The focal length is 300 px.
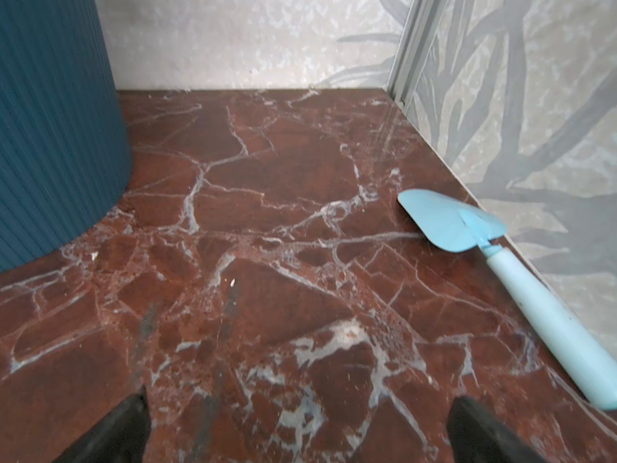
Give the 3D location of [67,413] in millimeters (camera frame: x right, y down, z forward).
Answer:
(-127, 90, 153)

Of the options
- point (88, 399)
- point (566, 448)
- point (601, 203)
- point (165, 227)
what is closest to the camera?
point (88, 399)

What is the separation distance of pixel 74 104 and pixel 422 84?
1.459 ft

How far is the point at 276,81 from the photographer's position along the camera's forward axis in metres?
0.45

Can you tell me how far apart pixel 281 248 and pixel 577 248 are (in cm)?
27.5

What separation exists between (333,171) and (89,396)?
254 millimetres

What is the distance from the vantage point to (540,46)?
1.012 feet

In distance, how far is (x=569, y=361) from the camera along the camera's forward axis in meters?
0.20

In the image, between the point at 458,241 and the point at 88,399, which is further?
the point at 458,241

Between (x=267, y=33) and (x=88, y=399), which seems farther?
(x=267, y=33)

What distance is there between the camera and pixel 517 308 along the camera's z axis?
0.24 m

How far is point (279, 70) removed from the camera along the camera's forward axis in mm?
442

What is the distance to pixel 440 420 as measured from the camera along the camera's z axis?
0.586ft

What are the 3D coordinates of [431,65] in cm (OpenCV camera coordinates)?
(17.4, -22.3, 44.8)

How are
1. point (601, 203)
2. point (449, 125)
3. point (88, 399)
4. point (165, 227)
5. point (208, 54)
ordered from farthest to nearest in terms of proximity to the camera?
point (449, 125)
point (208, 54)
point (601, 203)
point (165, 227)
point (88, 399)

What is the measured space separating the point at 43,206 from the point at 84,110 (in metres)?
0.06

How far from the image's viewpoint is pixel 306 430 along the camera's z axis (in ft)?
0.54

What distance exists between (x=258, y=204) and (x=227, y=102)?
0.568 feet

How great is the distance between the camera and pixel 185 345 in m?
0.18

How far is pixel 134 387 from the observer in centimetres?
16.5

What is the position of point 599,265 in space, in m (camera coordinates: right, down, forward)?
(0.255, 0.028, 0.279)

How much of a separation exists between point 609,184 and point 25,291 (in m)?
0.45

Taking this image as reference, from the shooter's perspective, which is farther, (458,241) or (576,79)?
(576,79)
